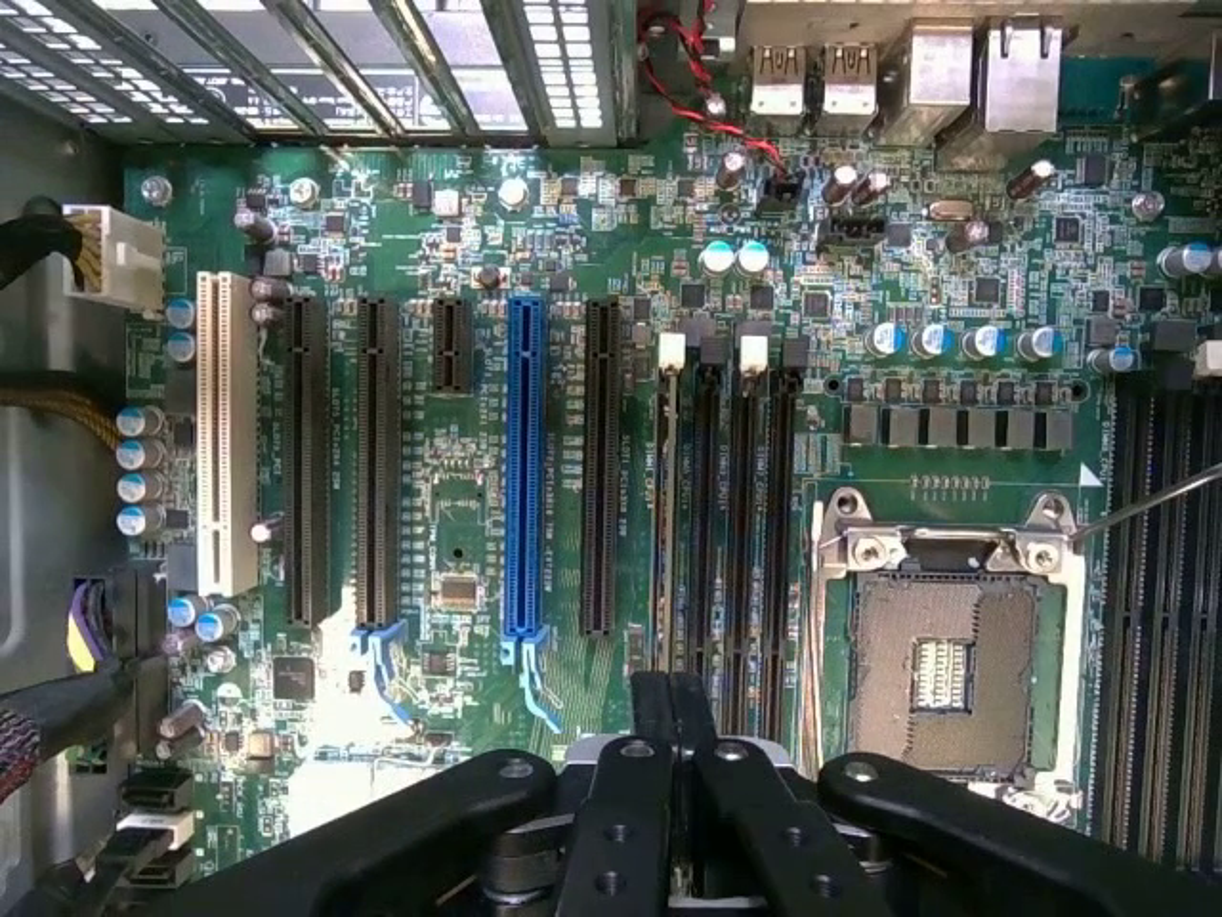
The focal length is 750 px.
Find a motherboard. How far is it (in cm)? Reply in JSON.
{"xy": [531, 428], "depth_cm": 20.2}
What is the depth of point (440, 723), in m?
0.215
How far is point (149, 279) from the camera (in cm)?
20.3
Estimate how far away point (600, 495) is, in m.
0.205
